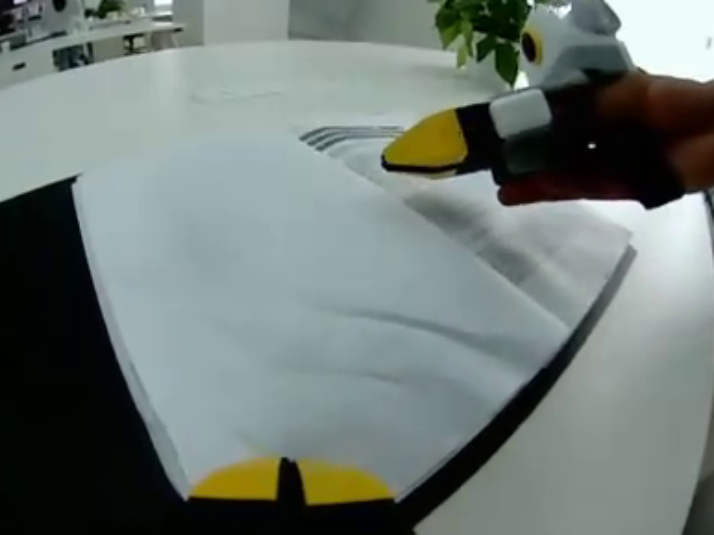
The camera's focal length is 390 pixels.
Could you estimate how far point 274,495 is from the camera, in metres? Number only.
0.079
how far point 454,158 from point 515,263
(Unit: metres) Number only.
0.072
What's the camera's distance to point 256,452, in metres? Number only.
0.117
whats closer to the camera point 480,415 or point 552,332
point 480,415
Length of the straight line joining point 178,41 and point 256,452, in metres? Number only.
3.215
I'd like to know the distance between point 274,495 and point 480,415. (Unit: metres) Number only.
0.093
